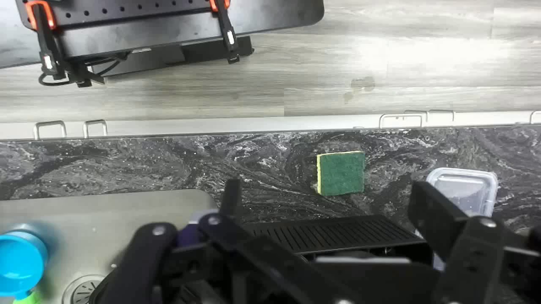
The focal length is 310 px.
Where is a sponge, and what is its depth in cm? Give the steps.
Position in the image: (341, 173)
Edges: (316, 173), (364, 173)
Size in the image = 364 - 316 = 48 px
True size ≈ 8.6 cm
Distance = focal length * true size / size in the image = 310 * 8.6 / 48 = 55.5 cm
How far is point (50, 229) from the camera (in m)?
0.597
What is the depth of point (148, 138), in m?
0.472
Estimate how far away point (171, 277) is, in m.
0.107
